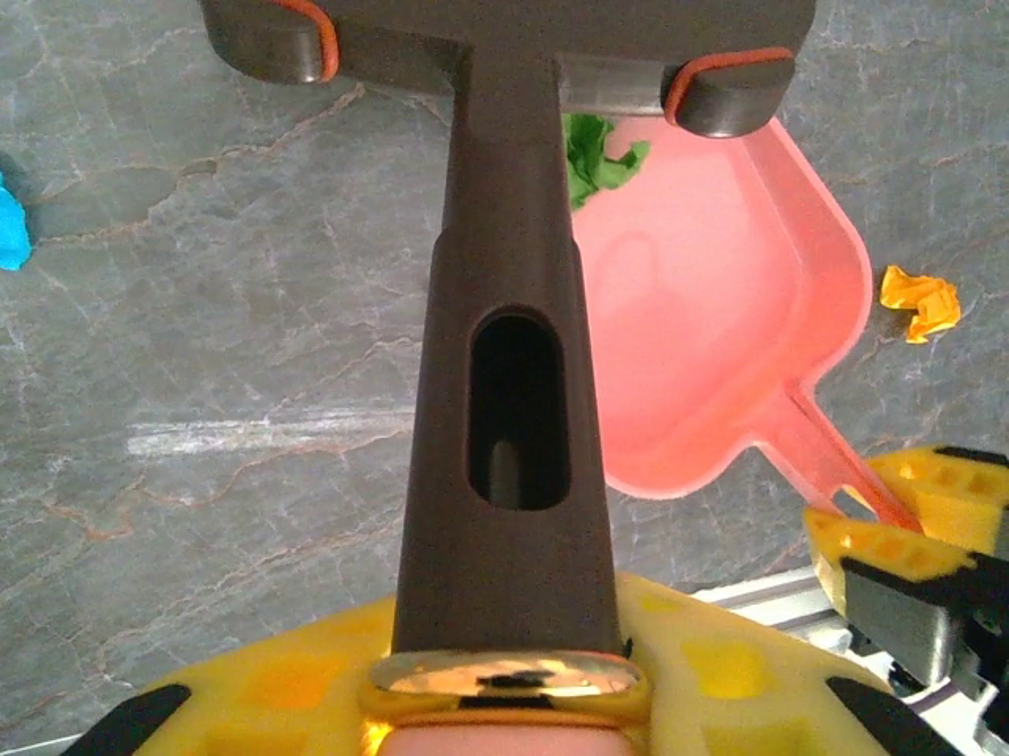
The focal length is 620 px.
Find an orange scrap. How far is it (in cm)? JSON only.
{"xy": [919, 303], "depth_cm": 31.4}
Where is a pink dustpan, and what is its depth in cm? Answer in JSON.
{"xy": [710, 300], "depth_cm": 26.2}
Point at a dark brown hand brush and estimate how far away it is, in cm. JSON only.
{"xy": [505, 394], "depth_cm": 8.0}
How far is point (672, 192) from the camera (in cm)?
24.4
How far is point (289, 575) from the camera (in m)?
0.247
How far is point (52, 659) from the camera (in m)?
0.224
